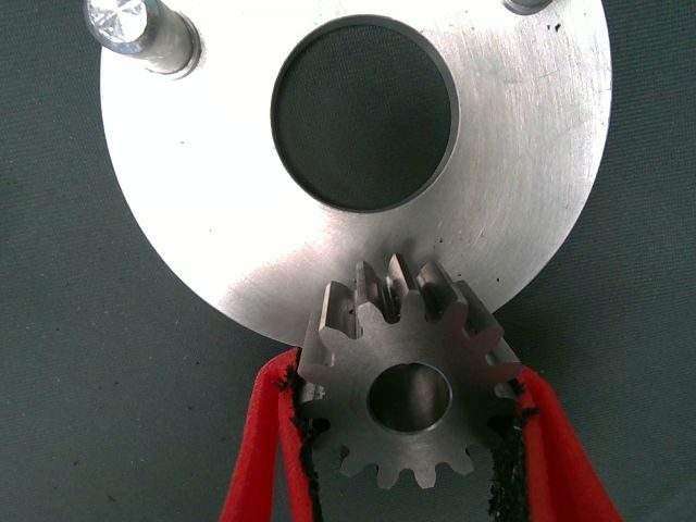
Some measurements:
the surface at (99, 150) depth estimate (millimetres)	114
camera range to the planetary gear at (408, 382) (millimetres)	84
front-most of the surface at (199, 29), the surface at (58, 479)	surface at (199, 29)
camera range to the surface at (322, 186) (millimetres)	121
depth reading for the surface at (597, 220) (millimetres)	131
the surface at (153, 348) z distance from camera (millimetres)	131
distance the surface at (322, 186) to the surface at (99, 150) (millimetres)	61
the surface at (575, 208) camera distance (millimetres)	122
